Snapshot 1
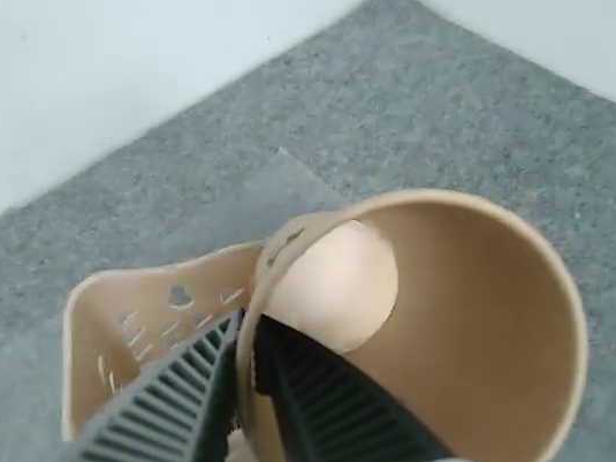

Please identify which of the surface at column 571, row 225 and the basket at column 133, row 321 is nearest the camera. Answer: the basket at column 133, row 321
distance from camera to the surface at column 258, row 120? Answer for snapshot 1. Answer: 19.6 inches
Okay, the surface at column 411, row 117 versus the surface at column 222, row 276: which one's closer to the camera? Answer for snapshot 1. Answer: the surface at column 222, row 276
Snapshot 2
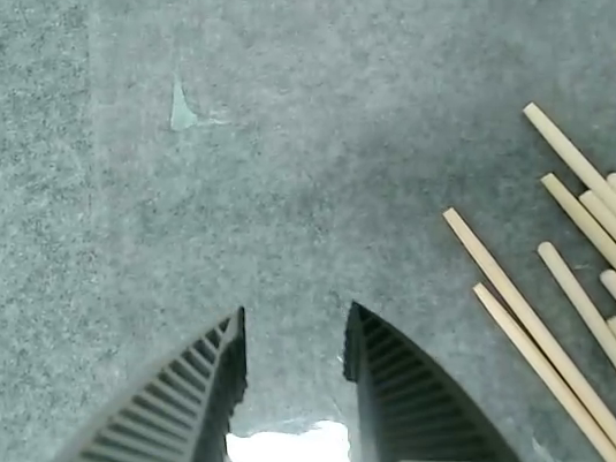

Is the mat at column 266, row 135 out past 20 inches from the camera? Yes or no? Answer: no
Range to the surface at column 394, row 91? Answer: 8.4 inches
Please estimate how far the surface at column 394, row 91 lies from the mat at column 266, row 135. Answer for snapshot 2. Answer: 2.2 inches
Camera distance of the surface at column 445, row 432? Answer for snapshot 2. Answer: 3.6 inches
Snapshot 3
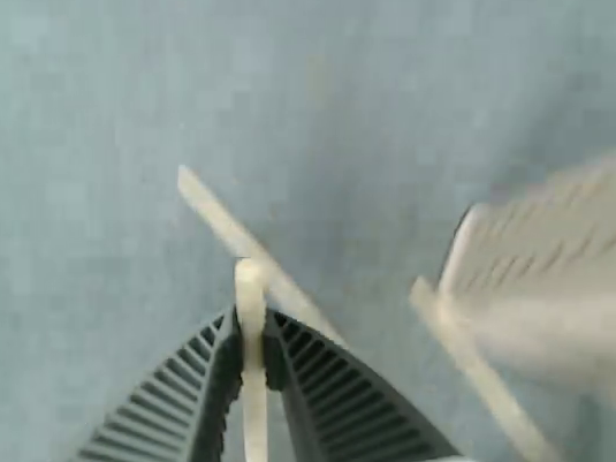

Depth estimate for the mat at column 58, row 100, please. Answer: 10.8 inches
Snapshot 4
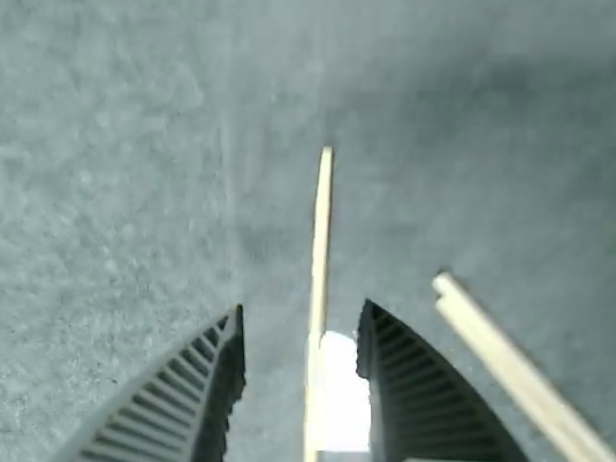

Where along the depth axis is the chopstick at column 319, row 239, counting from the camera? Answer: 9.3 inches
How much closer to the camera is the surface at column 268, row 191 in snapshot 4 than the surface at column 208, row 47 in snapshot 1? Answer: 9.6 inches
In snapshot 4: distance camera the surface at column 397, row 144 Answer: 9.0 inches
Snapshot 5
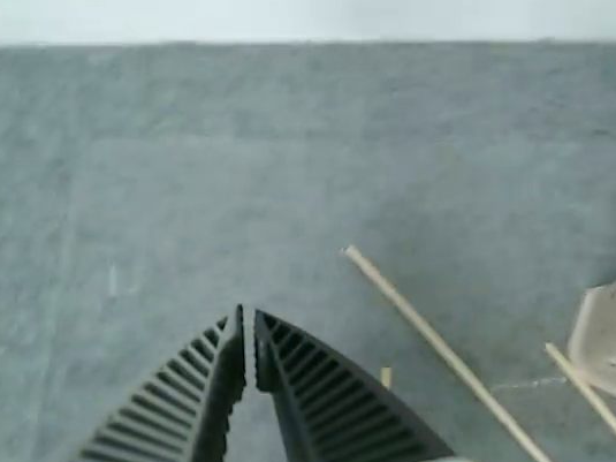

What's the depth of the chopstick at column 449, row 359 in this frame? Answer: 13.9 inches
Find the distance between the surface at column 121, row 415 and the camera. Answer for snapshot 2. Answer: 3.5 inches
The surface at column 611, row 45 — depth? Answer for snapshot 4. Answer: 8.4 inches
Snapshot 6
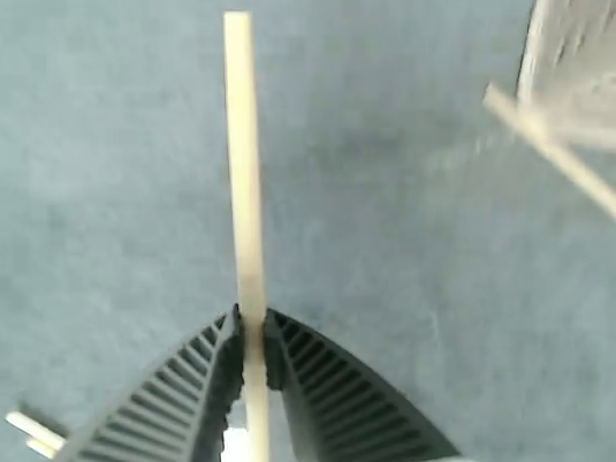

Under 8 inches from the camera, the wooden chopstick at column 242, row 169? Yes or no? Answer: yes
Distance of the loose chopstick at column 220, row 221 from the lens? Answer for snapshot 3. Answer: 11.1 inches
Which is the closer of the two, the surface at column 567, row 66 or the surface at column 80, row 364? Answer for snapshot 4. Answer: the surface at column 567, row 66
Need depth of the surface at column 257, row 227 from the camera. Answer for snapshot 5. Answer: 15.3 inches
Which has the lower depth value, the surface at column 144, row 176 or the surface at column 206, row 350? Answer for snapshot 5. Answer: the surface at column 206, row 350
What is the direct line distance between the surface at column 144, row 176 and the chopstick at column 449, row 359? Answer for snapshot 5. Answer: 10.3 inches
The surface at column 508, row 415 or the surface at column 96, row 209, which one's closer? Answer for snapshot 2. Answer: the surface at column 508, row 415
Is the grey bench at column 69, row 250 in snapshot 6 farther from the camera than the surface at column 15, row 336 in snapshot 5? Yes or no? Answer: no
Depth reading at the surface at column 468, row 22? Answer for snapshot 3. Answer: 12.4 inches
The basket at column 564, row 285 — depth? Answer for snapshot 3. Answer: 8.1 inches
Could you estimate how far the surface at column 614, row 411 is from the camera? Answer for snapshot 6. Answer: 9.9 inches
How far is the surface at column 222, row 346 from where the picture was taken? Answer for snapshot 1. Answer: 4.5 inches
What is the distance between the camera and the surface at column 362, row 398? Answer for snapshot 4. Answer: 9.4 inches
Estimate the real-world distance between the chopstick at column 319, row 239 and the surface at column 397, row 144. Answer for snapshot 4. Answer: 2.1 inches
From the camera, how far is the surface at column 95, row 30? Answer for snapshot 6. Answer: 9.8 inches
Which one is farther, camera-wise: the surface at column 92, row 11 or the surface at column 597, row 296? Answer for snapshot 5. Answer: the surface at column 92, row 11
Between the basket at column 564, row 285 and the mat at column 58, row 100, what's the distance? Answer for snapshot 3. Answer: 10.2 inches
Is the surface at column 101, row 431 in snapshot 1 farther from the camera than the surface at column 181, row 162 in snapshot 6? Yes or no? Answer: no
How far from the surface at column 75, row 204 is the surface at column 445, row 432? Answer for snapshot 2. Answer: 7.9 inches
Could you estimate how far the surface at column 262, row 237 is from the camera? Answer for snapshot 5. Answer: 15.2 inches
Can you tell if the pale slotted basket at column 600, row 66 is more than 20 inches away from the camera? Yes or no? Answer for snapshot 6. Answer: no
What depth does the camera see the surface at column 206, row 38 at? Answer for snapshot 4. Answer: 9.4 inches
